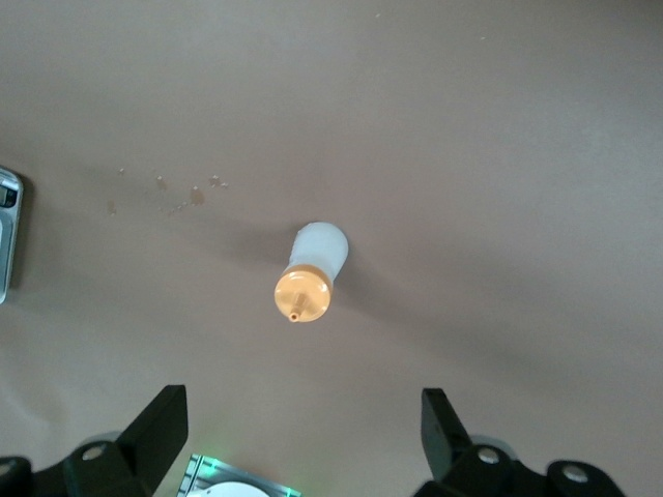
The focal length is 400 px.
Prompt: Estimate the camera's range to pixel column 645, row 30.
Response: Pixel column 645, row 30 has a depth from the camera of 0.427 m.

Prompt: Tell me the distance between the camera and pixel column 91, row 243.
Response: The distance from the camera to pixel column 91, row 243 comes out to 0.557 m.

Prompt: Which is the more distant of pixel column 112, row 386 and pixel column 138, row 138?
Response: Of pixel column 112, row 386 and pixel column 138, row 138, the one farther from the camera is pixel column 112, row 386.

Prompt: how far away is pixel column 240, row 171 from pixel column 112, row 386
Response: Pixel column 112, row 386 and pixel column 240, row 171 sit about 0.411 m from each other.

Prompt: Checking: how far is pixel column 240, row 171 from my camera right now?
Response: From the lens, pixel column 240, row 171 is about 0.508 m away.

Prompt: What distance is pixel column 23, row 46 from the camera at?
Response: The camera sees pixel column 23, row 46 at a depth of 0.484 m.

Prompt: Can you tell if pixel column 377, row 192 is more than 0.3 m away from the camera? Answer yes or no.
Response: Yes

